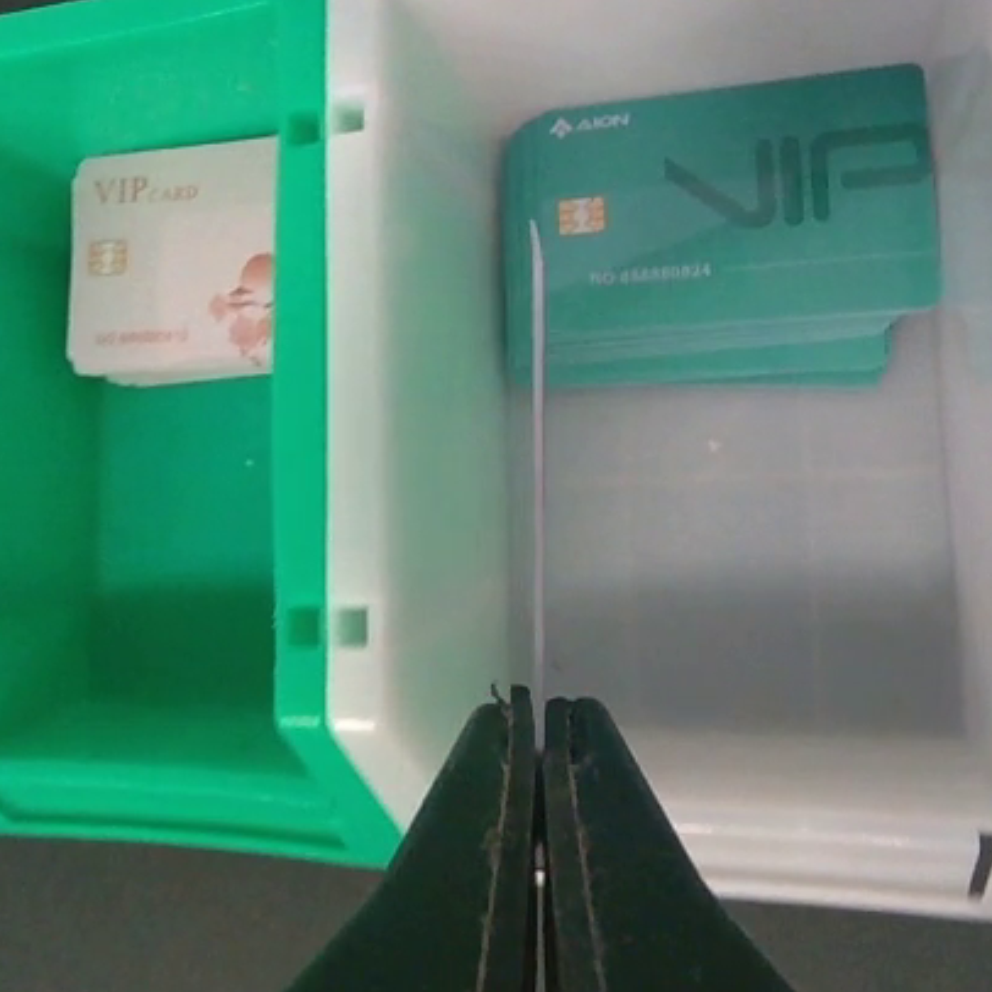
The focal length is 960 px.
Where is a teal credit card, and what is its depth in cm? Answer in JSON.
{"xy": [729, 218], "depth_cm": 21.0}
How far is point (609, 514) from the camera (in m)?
0.225
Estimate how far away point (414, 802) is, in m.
0.170
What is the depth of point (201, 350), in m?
0.234
